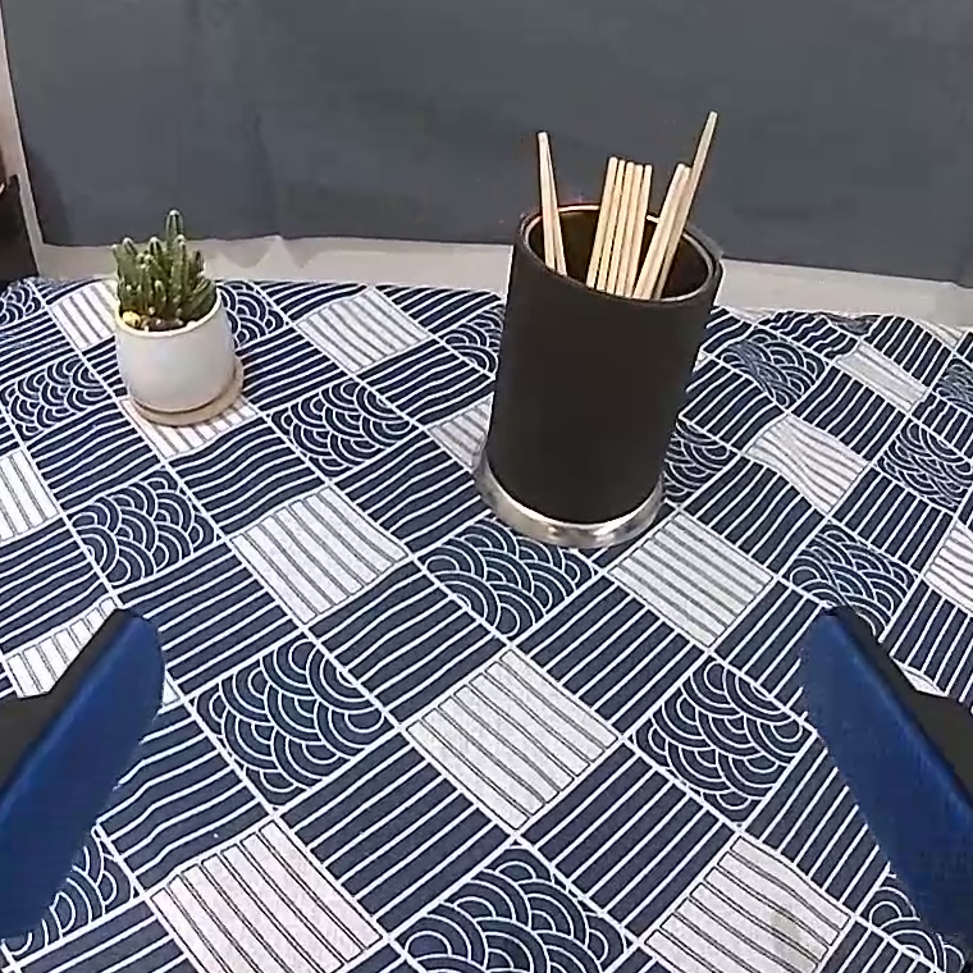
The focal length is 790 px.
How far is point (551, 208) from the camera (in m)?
0.408
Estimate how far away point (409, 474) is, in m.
0.476
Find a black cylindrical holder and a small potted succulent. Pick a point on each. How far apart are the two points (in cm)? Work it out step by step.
Black cylindrical holder: pixel (592, 373), depth ≈ 37.7 cm
Small potted succulent: pixel (178, 361), depth ≈ 45.8 cm
Difference across the image ≈ 23.9 cm
Depth difference = 45.8 - 37.7 = 8.1 cm
Total distance = √(difference across the image² + depth difference²) = √(23.9² + 8.1²) = 25.2 cm
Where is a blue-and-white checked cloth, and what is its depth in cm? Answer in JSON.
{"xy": [484, 863], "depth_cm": 29.9}
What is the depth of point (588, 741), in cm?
35.0
